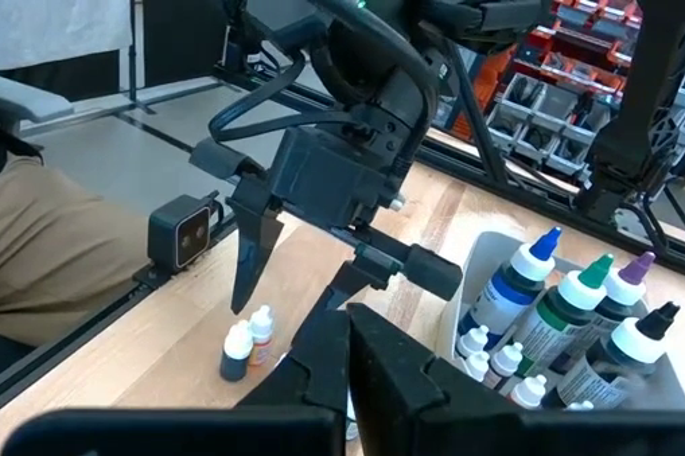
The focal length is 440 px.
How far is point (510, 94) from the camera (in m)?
2.01
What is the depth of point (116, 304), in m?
0.32
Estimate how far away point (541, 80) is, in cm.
196.0
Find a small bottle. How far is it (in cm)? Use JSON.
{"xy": [512, 291], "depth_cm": 32.7}
